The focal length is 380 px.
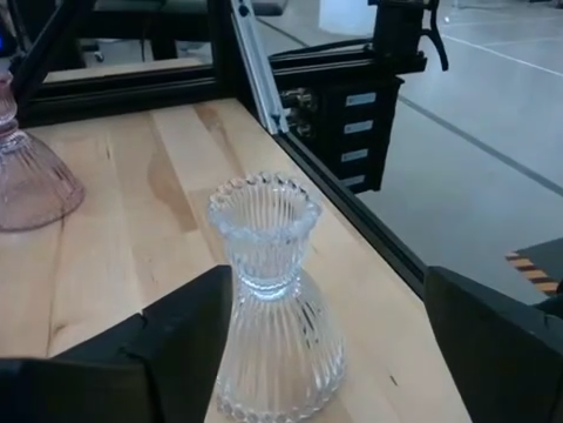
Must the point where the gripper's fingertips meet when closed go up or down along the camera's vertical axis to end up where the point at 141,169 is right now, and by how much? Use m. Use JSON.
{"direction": "up", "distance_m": 0.056}

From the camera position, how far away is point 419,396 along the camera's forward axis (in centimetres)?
16.5

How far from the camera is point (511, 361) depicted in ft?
0.224

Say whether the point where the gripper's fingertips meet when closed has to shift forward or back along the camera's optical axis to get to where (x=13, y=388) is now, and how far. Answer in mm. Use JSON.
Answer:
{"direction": "back", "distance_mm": 72}

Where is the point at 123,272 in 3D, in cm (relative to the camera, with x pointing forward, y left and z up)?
(23.0, 9.4, -3.6)

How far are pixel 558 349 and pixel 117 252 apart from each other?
0.776 ft

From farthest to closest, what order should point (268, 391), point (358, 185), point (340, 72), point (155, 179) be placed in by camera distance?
point (358, 185) → point (340, 72) → point (155, 179) → point (268, 391)

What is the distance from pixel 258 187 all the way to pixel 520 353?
0.091 metres

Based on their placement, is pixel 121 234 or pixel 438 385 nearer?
pixel 438 385

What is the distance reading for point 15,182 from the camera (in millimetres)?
258

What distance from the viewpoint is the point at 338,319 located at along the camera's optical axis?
199 millimetres

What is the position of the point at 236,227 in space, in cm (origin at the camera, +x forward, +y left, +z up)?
(12.7, 1.5, -0.5)

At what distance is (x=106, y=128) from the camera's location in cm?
39.4

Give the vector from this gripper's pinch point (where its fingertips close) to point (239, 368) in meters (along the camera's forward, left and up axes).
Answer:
(0.043, 0.031, -0.043)

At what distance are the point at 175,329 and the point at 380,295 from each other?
0.164 meters

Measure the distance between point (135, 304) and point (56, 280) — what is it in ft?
0.180

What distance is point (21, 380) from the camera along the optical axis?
36 mm

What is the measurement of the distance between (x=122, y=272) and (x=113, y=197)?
0.085 meters

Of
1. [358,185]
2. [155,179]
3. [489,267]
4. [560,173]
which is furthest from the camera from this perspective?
[560,173]

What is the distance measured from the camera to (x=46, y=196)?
10.50 inches

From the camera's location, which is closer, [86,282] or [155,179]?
[86,282]

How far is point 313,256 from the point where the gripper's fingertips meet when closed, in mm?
129

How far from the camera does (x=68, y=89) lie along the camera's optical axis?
42.0 cm

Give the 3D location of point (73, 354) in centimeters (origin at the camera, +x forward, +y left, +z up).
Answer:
(6.1, 3.3, -2.3)

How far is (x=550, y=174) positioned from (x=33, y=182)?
2.141 m

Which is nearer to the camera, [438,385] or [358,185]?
[438,385]

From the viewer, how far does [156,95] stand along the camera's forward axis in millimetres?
432
